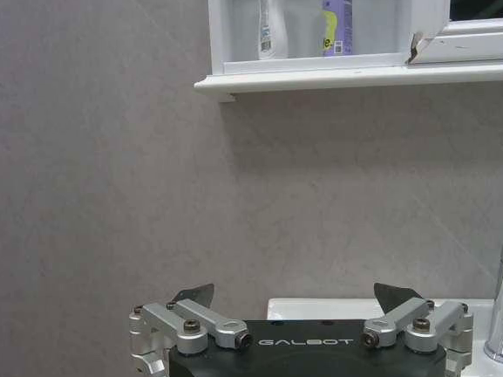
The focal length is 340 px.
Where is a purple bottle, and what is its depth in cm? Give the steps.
Location: (336, 47)
Edges: (326, 27), (353, 26)
Span in pixels = sqrt((353 - 326)**2 + (27 - 26)**2) = 27 px
Real span ~ 4.0 cm
Distance = focal length * real span / span in pixels = 340 * 4.0 / 27 = 50.4 cm
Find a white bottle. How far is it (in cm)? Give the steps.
Location: (272, 38)
Edges: (260, 28), (286, 28)
Span in pixels = 286 - 260 = 26 px
Real span ~ 3.8 cm
Distance = focal length * real span / span in pixels = 340 * 3.8 / 26 = 49.7 cm
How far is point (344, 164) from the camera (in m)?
0.602
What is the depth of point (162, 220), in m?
0.659
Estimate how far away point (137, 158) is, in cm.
64.1
